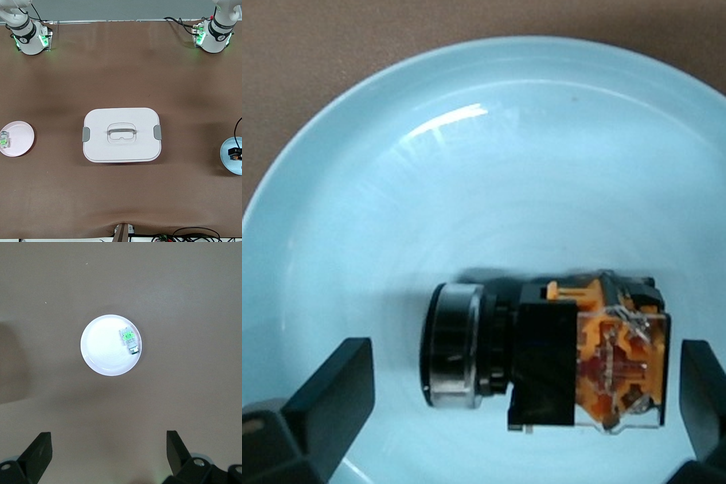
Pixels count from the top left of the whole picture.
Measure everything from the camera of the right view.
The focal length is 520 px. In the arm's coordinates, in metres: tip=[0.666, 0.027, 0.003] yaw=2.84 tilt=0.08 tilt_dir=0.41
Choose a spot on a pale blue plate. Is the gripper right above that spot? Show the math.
Pale blue plate: pixel (312, 233)
Spot straight below the gripper: (526, 367)
Gap right in the image ≈ -0.062 m
Gap up in the image ≈ 0.046 m
Image right, in the arm's axes = (cos(yaw), sin(yaw)) = (cos(2.84), sin(2.84)) = (-0.955, 0.297)
Image up, in the arm's axes = (-sin(yaw), cos(yaw)) = (-0.297, -0.955)
Move = gap right × image right + gap up × image up = -0.062 × (-0.955, 0.297) + 0.046 × (-0.297, -0.955) = (0.046, -0.062) m
Target = tip + move = (0.666, 0.027) + (0.046, -0.062) = (0.712, -0.035) m
Distance to move = √(0.046² + (-0.062)²) = 0.077 m
Lined up (within 0.02 m)? 0.077 ≥ 0.02, so no
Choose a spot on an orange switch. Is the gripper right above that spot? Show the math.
Orange switch: pixel (553, 354)
Spot straight below the gripper: (526, 367)
Gap right in the image ≈ 0.010 m
Gap up in the image ≈ 0.017 m
Image right, in the arm's axes = (cos(yaw), sin(yaw)) = (cos(2.84), sin(2.84)) = (-0.955, 0.297)
Image up, in the arm's axes = (-sin(yaw), cos(yaw)) = (-0.297, -0.955)
Move = gap right × image right + gap up × image up = 0.010 × (-0.955, 0.297) + 0.017 × (-0.297, -0.955) = (-0.015, -0.013) m
Target = tip + move = (0.666, 0.027) + (-0.015, -0.013) = (0.651, 0.014) m
Distance to move = √((-0.015)² + (-0.013)²) = 0.01985 m
Lined up (within 0.02 m)? 0.01985 < 0.02, so yes
